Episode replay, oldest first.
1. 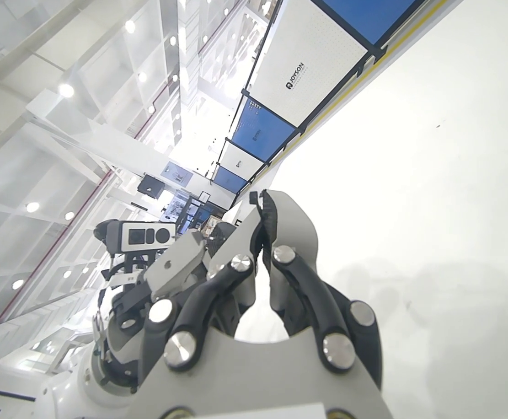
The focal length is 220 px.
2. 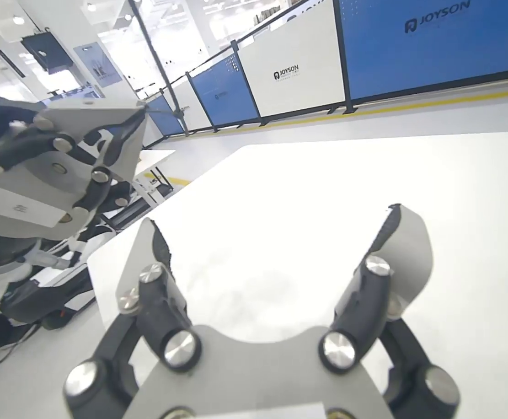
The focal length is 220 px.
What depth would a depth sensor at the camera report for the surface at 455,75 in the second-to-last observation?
0.20 m
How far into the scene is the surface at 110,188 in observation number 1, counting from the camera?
5.69 m
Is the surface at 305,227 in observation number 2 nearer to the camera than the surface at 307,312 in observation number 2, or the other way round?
the surface at 307,312 in observation number 2
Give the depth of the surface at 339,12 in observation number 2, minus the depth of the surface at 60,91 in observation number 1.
-2.19 m
